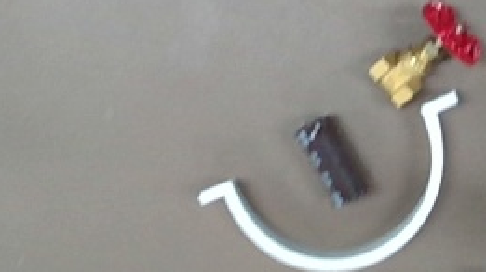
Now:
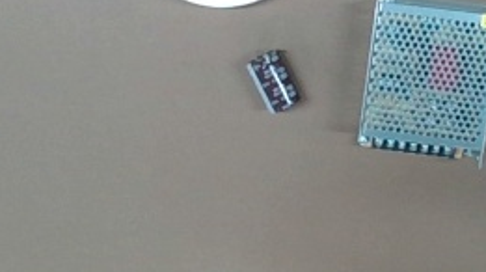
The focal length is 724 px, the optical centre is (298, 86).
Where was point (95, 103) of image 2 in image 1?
out of view
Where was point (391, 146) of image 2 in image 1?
out of view
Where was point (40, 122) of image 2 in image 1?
out of view
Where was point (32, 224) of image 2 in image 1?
out of view
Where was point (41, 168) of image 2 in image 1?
out of view
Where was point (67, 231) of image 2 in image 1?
out of view
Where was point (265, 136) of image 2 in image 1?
out of view
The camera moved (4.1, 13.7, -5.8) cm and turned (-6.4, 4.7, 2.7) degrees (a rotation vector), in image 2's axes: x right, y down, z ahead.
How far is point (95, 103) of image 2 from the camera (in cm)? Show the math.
Same point in image 1: out of view, so can't triangulate
Estimated depth ≈ 62.6 cm
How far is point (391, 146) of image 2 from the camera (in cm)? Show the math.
Same point in image 1: out of view, so can't triangulate
Estimated depth ≈ 58.9 cm
